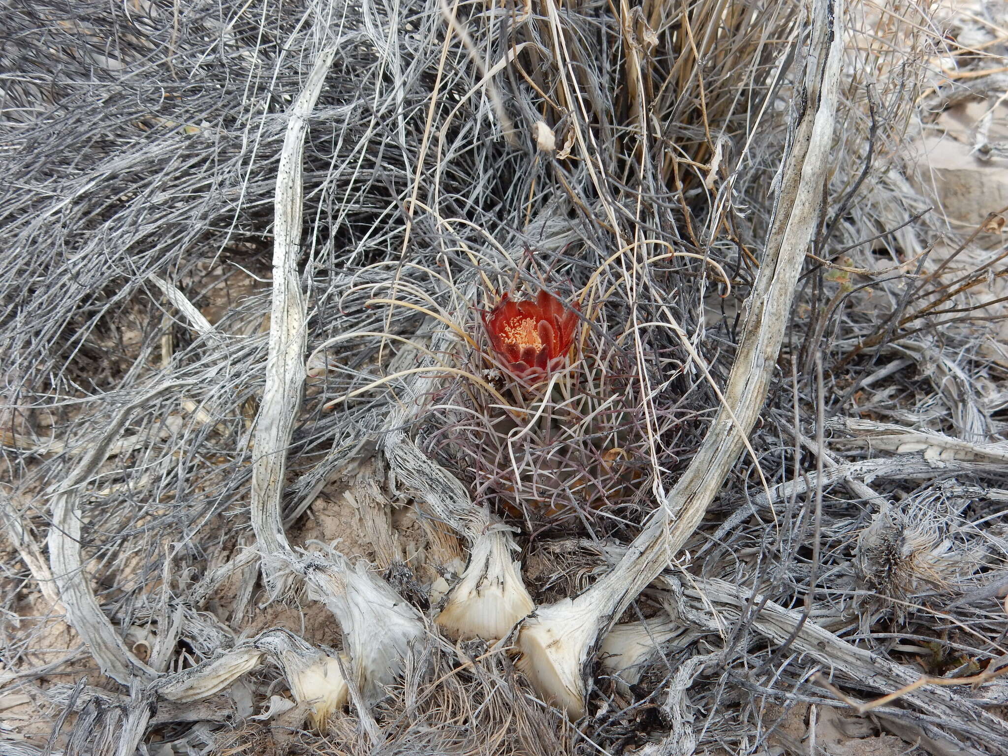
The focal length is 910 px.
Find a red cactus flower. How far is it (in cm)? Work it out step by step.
Position in the image: (531, 333)
Edges: (487, 333), (573, 332)
Span in pixels = sqrt((573 - 487)^2 + (333 - 332)^2) = 86 px
True span ≈ 2.6 cm
Depth = focal length * true span / span in pixels = 910 * 2.6 / 86 = 27.5 cm
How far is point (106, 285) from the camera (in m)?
0.384
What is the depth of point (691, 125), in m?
0.378
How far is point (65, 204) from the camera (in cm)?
37.3
